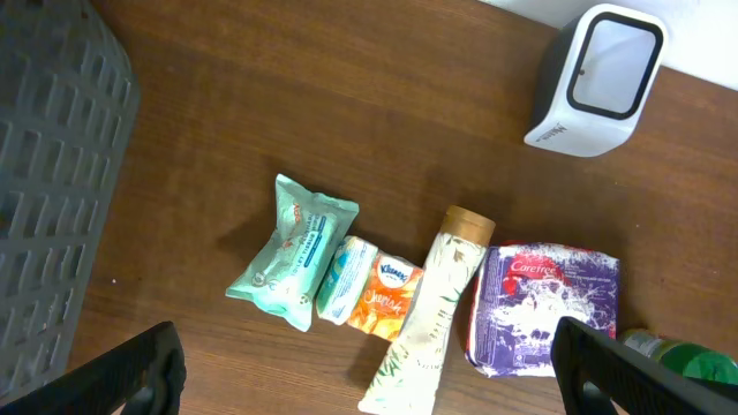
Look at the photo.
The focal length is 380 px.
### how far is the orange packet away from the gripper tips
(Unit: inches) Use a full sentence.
The straight-line distance between the gripper tips and the orange packet is 10.2 in.

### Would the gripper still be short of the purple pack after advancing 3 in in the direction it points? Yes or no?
Yes

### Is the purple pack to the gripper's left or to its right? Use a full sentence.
Measured against the claw, the purple pack lies right.

